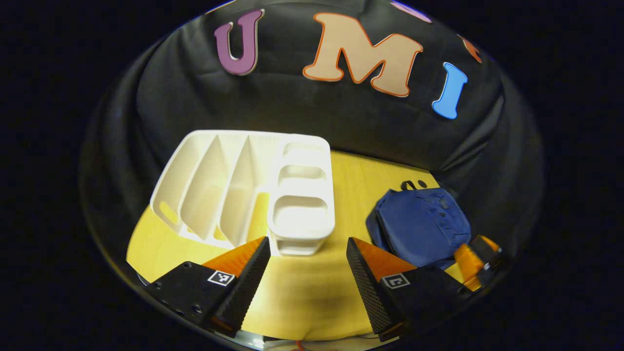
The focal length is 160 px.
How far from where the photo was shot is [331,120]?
50.2 centimetres

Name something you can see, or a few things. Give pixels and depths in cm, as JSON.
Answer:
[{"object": "white bookshelf", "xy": [243, 195], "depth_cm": 33.2}, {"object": "yellow wooden counter", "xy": [302, 292], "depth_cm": 25.5}]

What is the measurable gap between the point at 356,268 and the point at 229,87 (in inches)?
24.25

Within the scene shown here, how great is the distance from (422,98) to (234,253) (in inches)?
24.88

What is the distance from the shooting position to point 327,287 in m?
0.271

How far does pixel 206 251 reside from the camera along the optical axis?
267 mm

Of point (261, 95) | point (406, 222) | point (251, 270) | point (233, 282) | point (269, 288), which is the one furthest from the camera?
point (261, 95)

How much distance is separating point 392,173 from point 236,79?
73.5 cm

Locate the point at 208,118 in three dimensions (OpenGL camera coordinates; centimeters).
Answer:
(-43.8, 29.2, -49.9)

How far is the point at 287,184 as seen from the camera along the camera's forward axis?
27.7 centimetres

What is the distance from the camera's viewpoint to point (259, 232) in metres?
0.348

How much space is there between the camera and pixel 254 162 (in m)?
0.374

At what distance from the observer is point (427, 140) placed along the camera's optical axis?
1.672ft

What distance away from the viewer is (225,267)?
0.079 meters

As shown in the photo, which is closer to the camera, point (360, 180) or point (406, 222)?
point (406, 222)

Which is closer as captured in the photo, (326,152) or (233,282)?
(233,282)

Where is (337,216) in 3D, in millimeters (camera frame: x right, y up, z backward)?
(69, -117, -427)

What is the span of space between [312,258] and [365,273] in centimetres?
28.2
